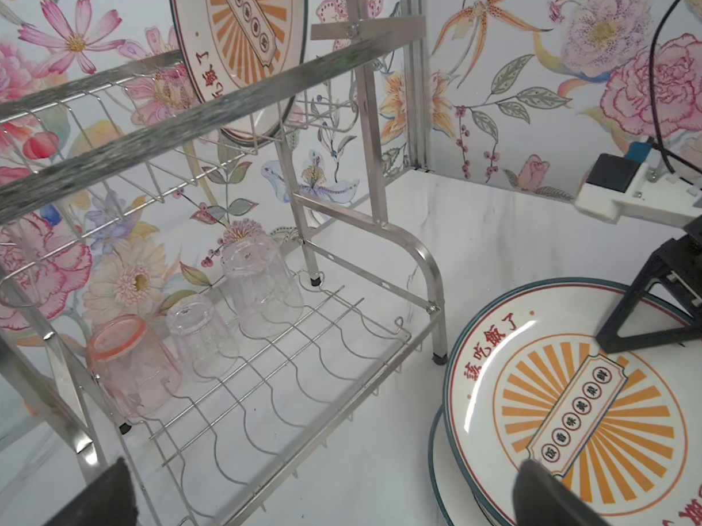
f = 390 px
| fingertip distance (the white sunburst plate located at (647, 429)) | 315 mm. |
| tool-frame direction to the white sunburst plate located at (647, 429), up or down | Down. |
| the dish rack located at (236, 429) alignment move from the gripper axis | Left 95 mm, down 259 mm. |
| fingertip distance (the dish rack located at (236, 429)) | 373 mm. |
